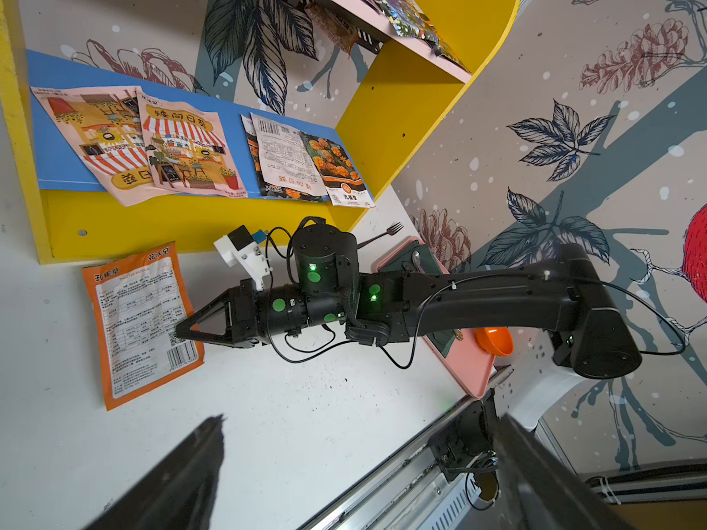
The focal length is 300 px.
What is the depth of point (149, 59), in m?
0.560
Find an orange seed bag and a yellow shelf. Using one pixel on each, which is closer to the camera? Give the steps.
Orange seed bag: pixel (143, 321), depth ≈ 40.0 cm
Yellow shelf: pixel (16, 136), depth ≈ 25.6 cm
Compare the depths: 25.6 < 40.0
Answer: yellow shelf
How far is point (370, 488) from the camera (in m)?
0.457
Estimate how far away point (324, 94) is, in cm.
79.8
